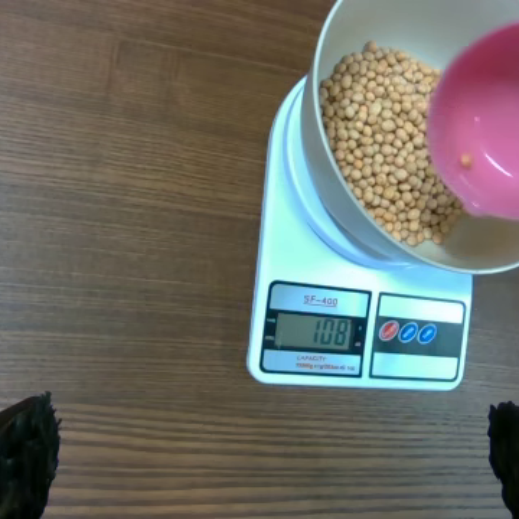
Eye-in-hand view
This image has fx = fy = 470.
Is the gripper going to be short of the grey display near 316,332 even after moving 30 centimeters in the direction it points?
no
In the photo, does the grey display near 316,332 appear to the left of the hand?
no
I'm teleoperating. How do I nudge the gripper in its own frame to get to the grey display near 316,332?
right 1.9 centimeters, down 9.4 centimeters and forward 16.9 centimeters
